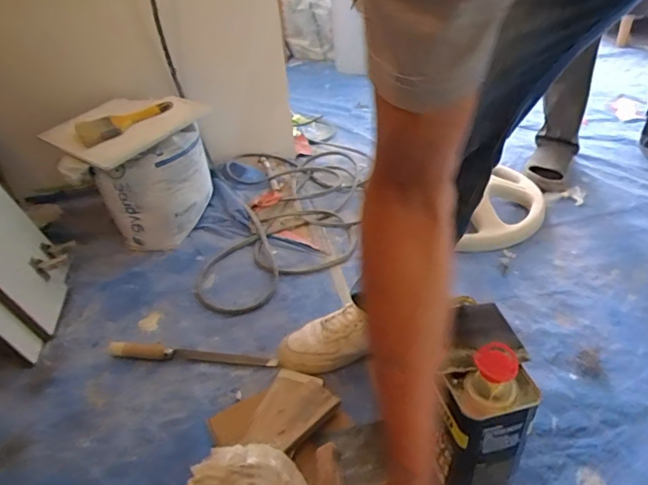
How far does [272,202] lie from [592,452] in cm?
92.3

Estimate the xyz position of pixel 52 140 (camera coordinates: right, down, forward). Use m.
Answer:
(-0.662, -0.249, 1.124)

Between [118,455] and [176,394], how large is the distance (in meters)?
0.125

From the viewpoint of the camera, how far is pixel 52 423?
31.56 inches

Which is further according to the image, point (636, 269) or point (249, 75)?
point (249, 75)

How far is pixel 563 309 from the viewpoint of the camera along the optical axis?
2.955 ft

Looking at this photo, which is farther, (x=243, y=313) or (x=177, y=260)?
(x=177, y=260)

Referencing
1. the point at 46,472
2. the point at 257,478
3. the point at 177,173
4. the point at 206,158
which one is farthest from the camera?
the point at 206,158

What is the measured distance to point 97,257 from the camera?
1195mm

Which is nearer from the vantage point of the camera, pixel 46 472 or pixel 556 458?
pixel 556 458

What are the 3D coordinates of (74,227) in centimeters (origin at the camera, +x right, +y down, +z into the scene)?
(-71.8, -4.5, 133.2)

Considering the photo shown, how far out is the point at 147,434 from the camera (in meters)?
0.772

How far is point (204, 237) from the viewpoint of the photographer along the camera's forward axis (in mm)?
1195

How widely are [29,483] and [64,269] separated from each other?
47.2 cm

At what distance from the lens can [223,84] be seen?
1360 millimetres

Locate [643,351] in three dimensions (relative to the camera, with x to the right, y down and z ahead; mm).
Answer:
(561, 191, 804)

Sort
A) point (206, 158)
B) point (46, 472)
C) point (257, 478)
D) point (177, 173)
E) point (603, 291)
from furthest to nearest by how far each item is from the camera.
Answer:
point (206, 158) → point (177, 173) → point (603, 291) → point (46, 472) → point (257, 478)

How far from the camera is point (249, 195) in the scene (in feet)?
4.585

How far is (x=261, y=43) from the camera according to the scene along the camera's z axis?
1446mm

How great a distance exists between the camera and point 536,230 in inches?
44.12

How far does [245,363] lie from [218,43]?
3.151 feet

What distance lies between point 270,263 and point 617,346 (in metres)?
0.712

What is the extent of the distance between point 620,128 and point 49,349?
1.880 meters
